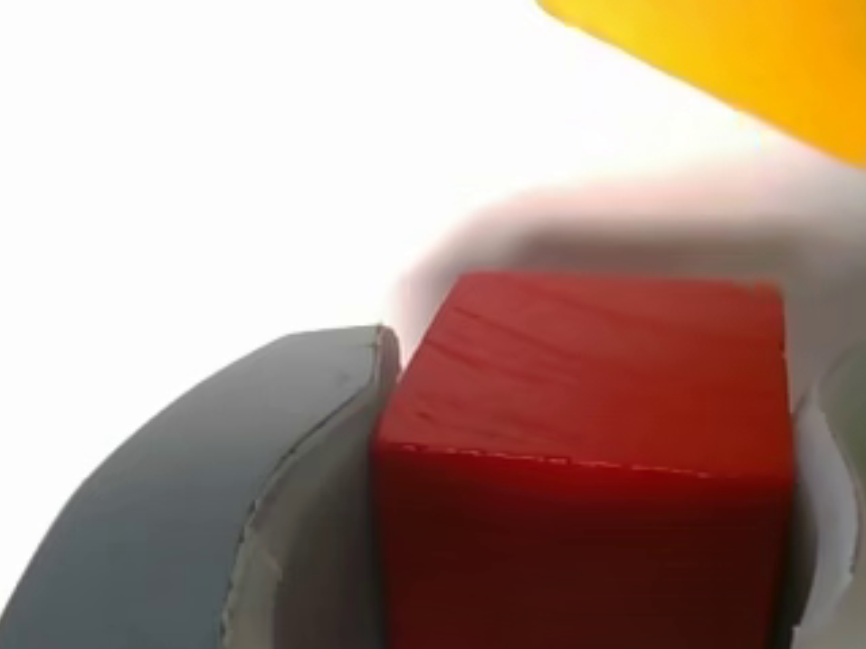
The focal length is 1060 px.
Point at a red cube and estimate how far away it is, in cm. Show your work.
Location: (585, 441)
Edge pixels: (376, 502), (786, 518)
Span in pixels = √((786 - 376)² + (518 - 502)²) = 410 px
Real span ≈ 3.9 cm
Depth = focal length × real span / span in pixels = 1060 × 3.9 / 410 = 10.1 cm
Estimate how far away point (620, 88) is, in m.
0.146
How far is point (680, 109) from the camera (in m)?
0.145
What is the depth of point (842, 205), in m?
0.146
